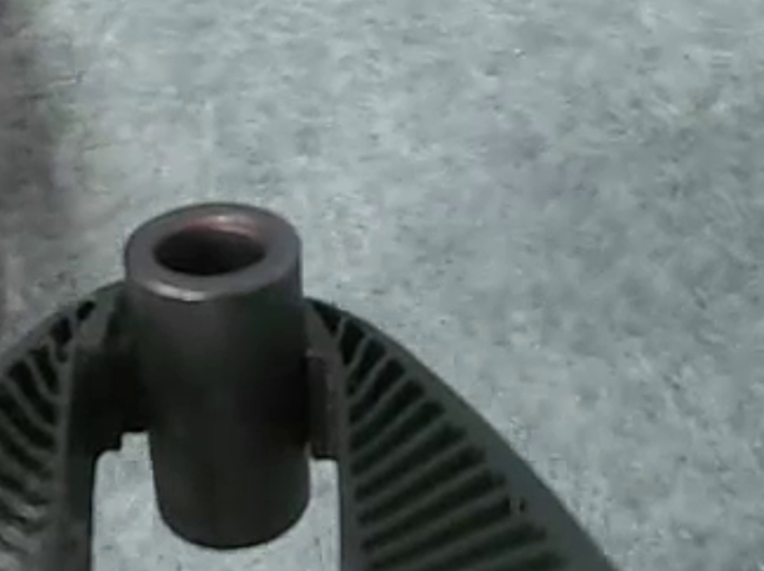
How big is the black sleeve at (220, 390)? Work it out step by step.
Physical size ≈ 4.3 cm
Edge pixels: (204, 203), (234, 549)
Size in the image = √((234 - 204)² + (549 - 203)²) = 347 px
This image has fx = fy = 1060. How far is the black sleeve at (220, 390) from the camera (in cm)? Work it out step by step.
Distance from the camera = focal length × physical size / size in the image = 1060 × 4.3 / 347 = 13.1 cm
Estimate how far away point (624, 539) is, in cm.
24.2
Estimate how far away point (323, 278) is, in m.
0.27
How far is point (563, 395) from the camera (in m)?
0.25
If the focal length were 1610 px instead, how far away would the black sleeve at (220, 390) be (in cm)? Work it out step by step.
Distance from the camera = focal length × physical size / size in the image = 1610 × 4.3 / 347 = 20.0 cm
